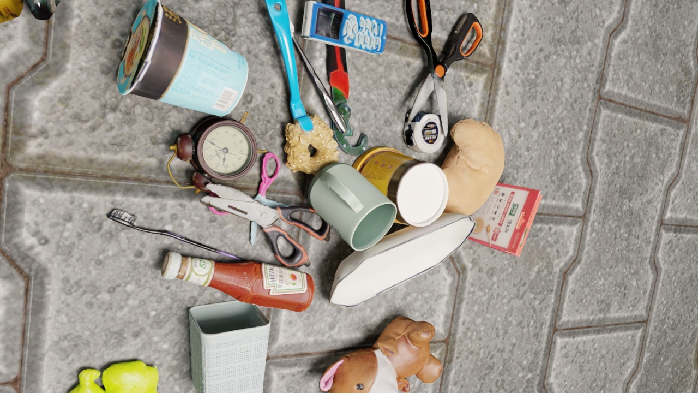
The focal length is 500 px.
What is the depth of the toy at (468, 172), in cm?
83.0
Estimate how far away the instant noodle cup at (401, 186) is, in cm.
74.6
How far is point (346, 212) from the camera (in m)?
0.635
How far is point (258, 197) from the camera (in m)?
0.680
